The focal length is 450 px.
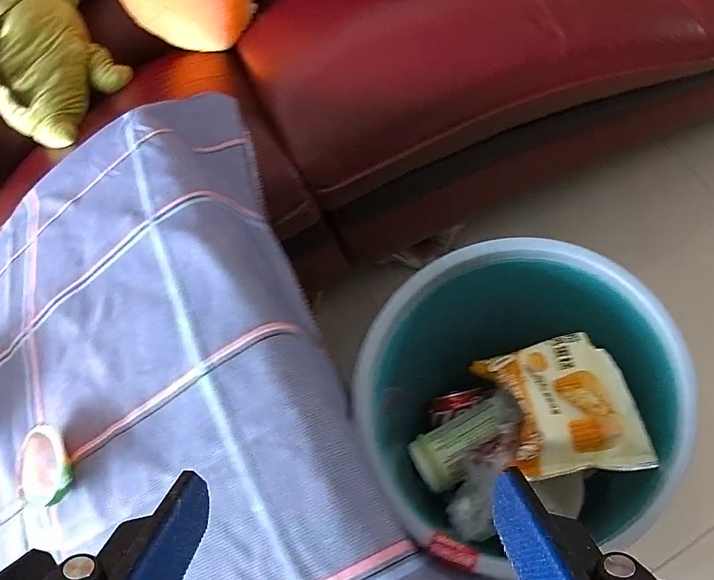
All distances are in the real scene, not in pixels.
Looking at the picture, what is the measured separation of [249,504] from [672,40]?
31.98 inches

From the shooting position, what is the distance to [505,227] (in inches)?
32.96

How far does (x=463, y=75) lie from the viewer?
504 mm

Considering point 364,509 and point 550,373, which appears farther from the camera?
point 550,373

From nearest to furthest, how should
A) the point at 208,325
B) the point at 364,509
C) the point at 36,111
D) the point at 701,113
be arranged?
the point at 364,509 → the point at 208,325 → the point at 36,111 → the point at 701,113

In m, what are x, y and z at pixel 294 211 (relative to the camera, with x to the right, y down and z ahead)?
(-0.074, -0.094, 0.528)

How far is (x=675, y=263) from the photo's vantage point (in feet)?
2.322

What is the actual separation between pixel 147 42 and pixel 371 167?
0.592 m

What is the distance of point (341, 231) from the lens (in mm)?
631

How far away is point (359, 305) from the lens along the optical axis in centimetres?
82.2

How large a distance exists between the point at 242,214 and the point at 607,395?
12.85 inches

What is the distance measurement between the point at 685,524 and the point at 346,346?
0.659 metres

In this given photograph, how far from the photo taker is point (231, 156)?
0.476 metres

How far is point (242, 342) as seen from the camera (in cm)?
26.7

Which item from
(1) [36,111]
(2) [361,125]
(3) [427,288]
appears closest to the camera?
(3) [427,288]

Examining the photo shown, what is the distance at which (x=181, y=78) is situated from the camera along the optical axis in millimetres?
677

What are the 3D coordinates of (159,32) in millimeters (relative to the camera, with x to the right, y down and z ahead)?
(-366, -507, 701)

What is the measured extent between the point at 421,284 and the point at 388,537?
18.0 centimetres

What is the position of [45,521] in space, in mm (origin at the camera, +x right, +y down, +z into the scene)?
(-234, 161, 242)

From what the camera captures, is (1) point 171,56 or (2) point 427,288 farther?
(1) point 171,56

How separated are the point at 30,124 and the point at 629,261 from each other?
1.124 meters

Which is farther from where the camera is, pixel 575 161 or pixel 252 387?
pixel 575 161

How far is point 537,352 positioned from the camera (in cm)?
30.3
